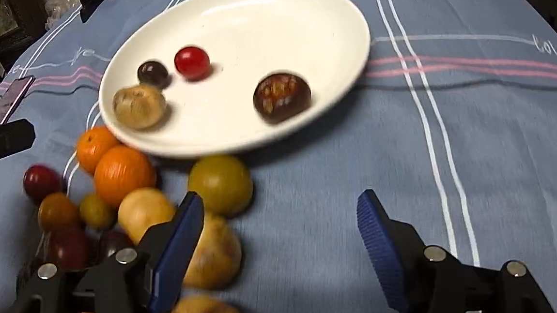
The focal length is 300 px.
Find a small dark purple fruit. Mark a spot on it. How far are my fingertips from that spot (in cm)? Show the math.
Where the fingertips would meet: pixel (284, 202), depth ~ 12.9 cm
Small dark purple fruit: pixel (282, 96), depth ~ 20.5 cm
Ahead = object depth - fingertip depth = 20.5 - 12.9 = 7.6 cm
Right of the fingertips ~ -0.1 cm
Down from the fingertips ~ -5.4 cm
Total distance = sqrt(ahead**2 + right**2 + down**2) = sqrt(7.6**2 + (-0.1)**2 + (-5.4)**2) = 9.3 cm
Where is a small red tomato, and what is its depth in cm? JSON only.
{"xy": [190, 61], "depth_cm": 25.2}
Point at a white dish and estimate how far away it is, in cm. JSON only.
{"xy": [255, 30], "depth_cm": 31.0}
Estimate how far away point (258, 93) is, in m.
0.212
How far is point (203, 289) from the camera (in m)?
0.134
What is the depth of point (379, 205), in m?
0.102
